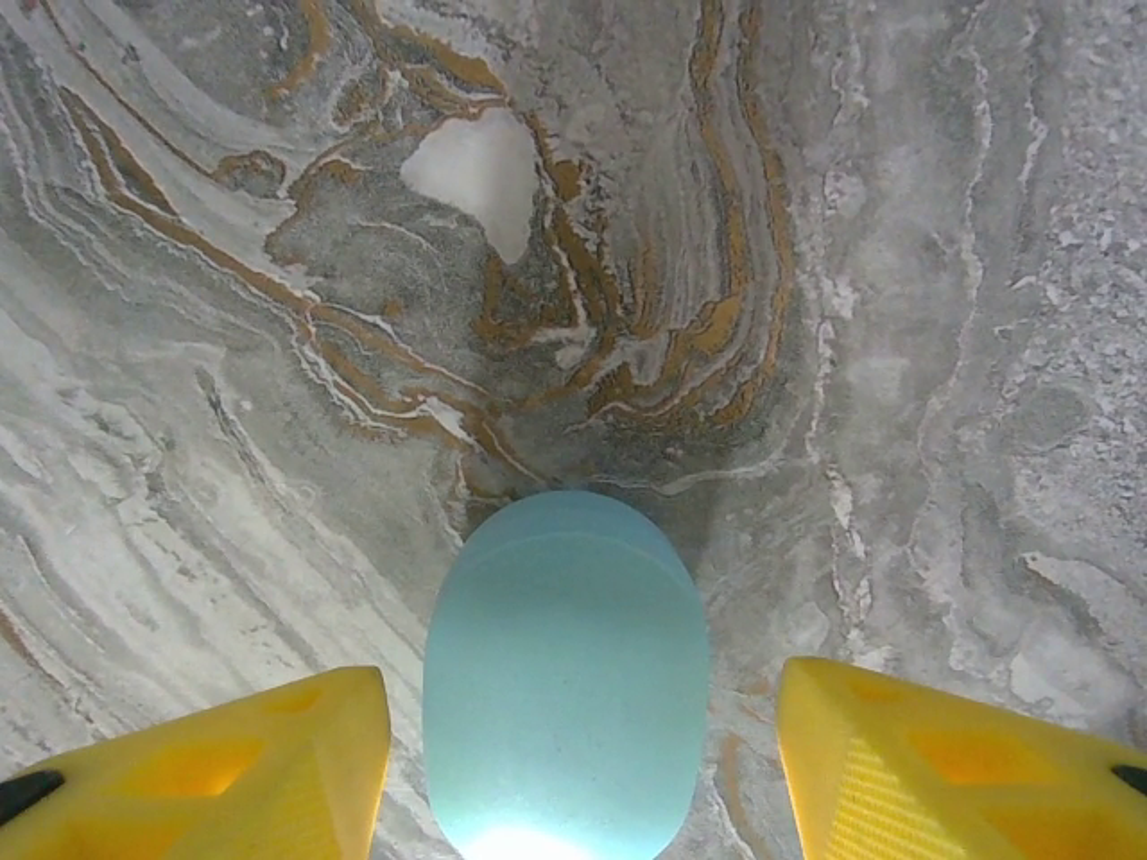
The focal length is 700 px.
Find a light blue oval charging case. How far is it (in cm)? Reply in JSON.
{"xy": [567, 667], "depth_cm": 9.3}
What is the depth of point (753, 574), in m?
0.119
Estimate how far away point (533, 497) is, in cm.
11.3
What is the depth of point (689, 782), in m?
0.100
